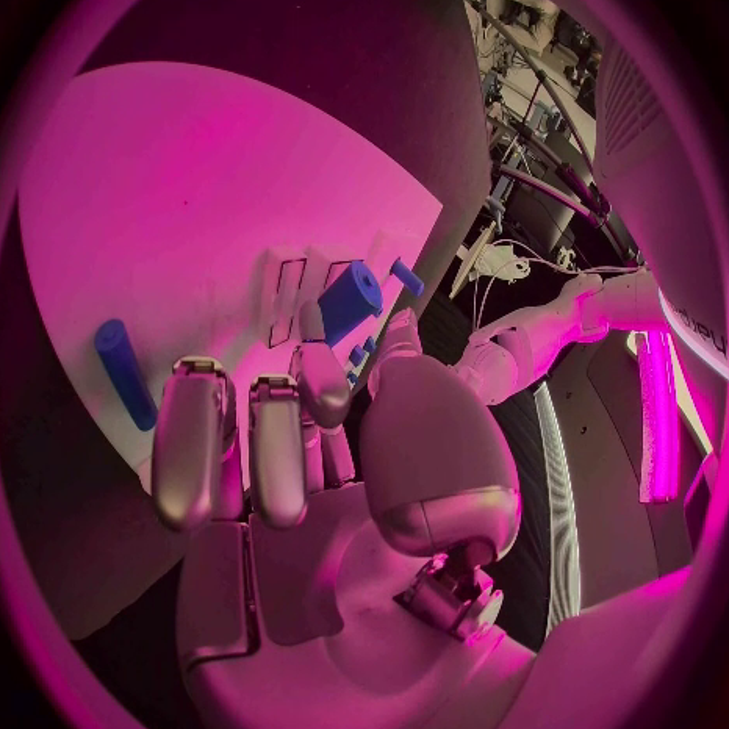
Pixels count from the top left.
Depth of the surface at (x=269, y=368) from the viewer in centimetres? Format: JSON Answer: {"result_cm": 16.6}
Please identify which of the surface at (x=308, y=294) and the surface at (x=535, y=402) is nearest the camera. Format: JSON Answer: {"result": "surface at (x=308, y=294)"}
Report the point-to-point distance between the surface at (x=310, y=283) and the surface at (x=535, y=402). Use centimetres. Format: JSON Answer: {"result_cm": 328.3}
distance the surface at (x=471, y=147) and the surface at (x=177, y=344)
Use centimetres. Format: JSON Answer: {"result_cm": 39.3}
